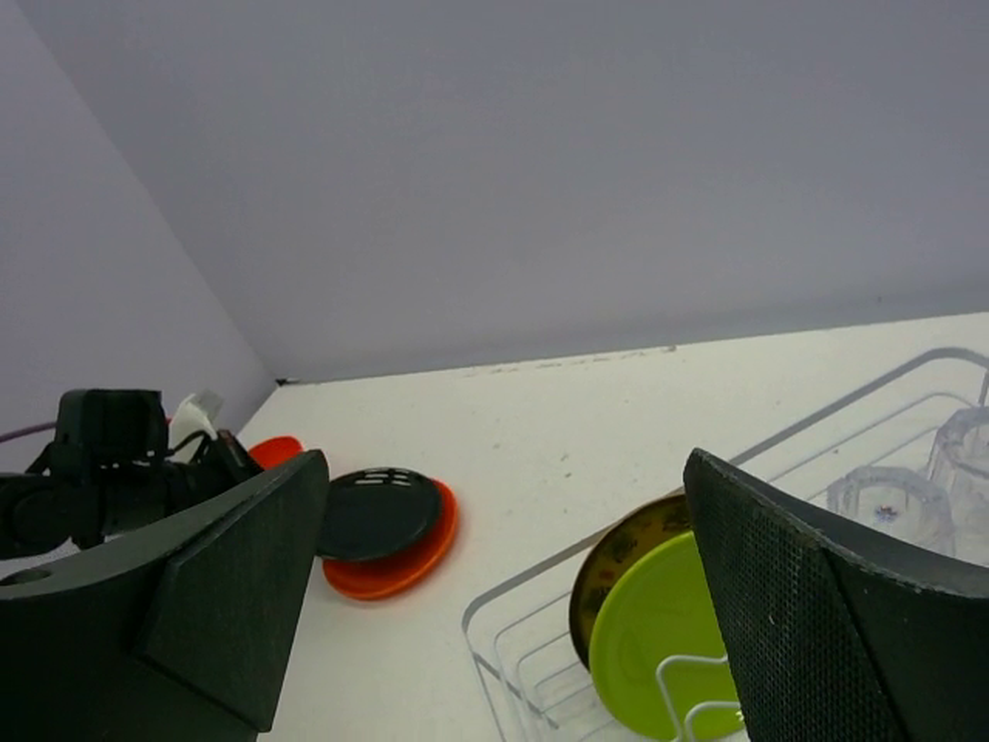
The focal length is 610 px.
### I'd like the distance from the camera to the brown-yellow patterned plate near column 657, row 521.
A: 15 in B: 44 in C: 9 in D: 26 in
A

### What lateral offset do the fingertips have to make up to be aligned with the lime green plate near column 657, row 611?
A: left: 4 in B: right: 4 in
B

### Tell me how far the end effector's fingertips are from the dish rack near column 536, row 687.
A: 24 in B: 15 in C: 9 in
B

### For alignment with the brown-yellow patterned plate near column 657, row 521, is a left correction of the hand required?
A: Yes B: No
B

